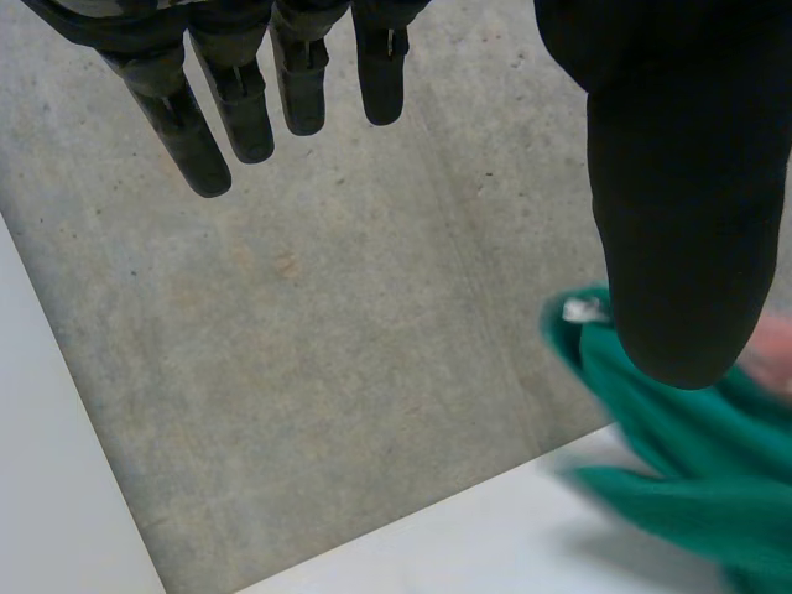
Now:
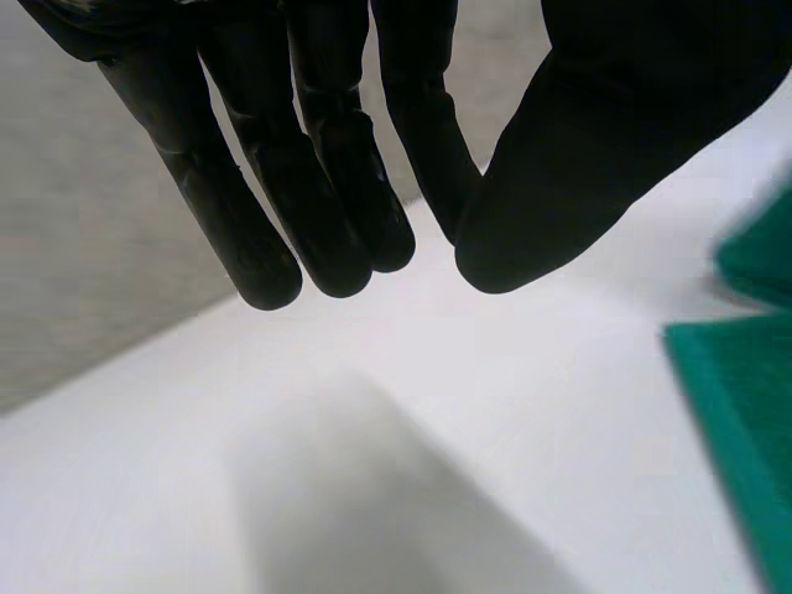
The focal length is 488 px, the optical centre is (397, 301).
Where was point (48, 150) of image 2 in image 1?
[347, 388]
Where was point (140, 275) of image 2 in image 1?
[389, 476]
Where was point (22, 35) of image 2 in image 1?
[346, 319]
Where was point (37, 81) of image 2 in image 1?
[349, 345]
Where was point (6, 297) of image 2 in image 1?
[306, 485]
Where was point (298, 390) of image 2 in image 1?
out of view
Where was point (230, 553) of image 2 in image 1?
out of view
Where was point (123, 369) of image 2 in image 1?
[374, 556]
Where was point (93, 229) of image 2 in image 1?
[364, 441]
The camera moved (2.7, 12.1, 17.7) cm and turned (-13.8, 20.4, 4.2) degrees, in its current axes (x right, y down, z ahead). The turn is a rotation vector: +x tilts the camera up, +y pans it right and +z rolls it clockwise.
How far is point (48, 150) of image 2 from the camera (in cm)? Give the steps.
In image 1: (347, 388)
Lens distortion: small
With the camera's turn undone = (347, 388) rotated by (13.8, -20.4, -4.2) degrees = (161, 282)
Parallax in y = 282 − 150 = 132 px
Pixels from centre = 282 − 301 = -19 px
Depth = (focal length × move down − pixels from centre × move ahead) ÷ parallax = (488 × 12.1 − (-19) × 17.7) ÷ 132 = (5904.8 − (-336.3)) ÷ 132 = 6241.1 ÷ 132 = 47.3 cm
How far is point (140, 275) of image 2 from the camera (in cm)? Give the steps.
In image 1: (389, 476)
Lens distortion: small
With the camera's turn undone = (389, 476) rotated by (13.8, -20.4, -4.2) degrees = (221, 364)
Parallax in y = 364 − 275 = 89 px
Pixels from centre = 364 − 301 = 63 px
Depth = (focal length × move down − pixels from centre × move ahead) ÷ parallax = (488 × 12.1 − 63 × 17.7) ÷ 89 = (5904.8 − 1115.1) ÷ 89 = 4789.7 ÷ 89 = 53.8 cm
